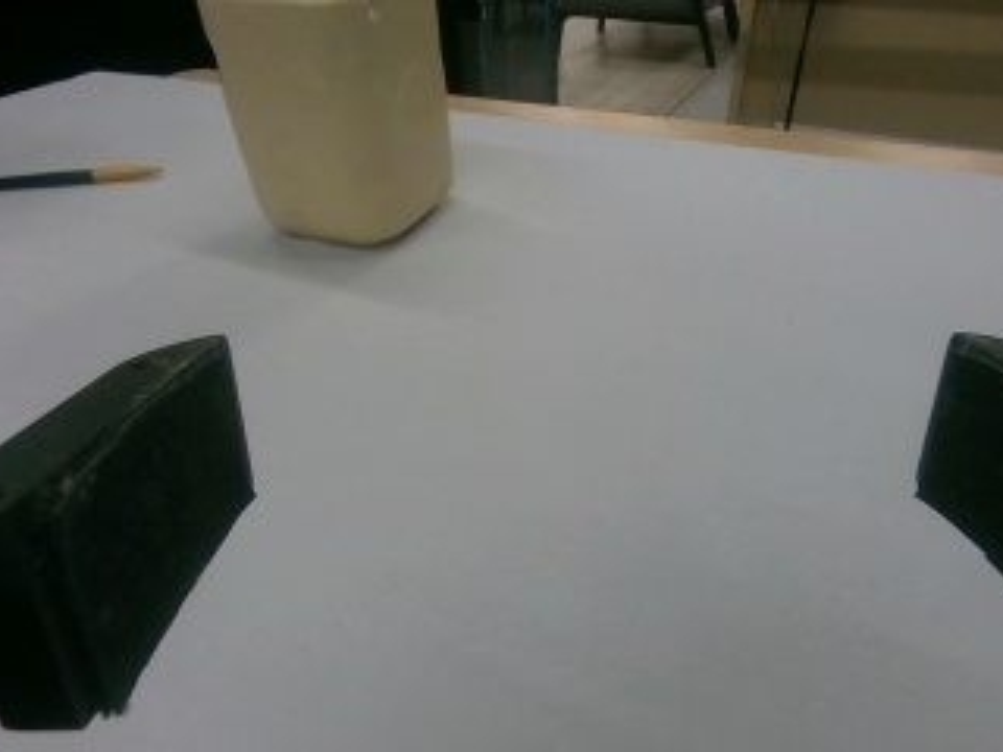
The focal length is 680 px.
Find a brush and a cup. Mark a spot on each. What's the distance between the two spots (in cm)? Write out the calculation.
Brush: pixel (26, 180), depth ≈ 41.4 cm
Cup: pixel (343, 108), depth ≈ 28.9 cm
Offset in the image plane ≈ 23.0 cm
Depth offset = 41.4 − 28.9 = 12.5 cm
Total distance = √(offset in the image plane² + depth offset²) = √(23.0² + 12.5²) = 26.2 cm
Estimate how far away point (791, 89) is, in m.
1.43
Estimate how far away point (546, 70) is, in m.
1.77
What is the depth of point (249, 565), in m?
0.19
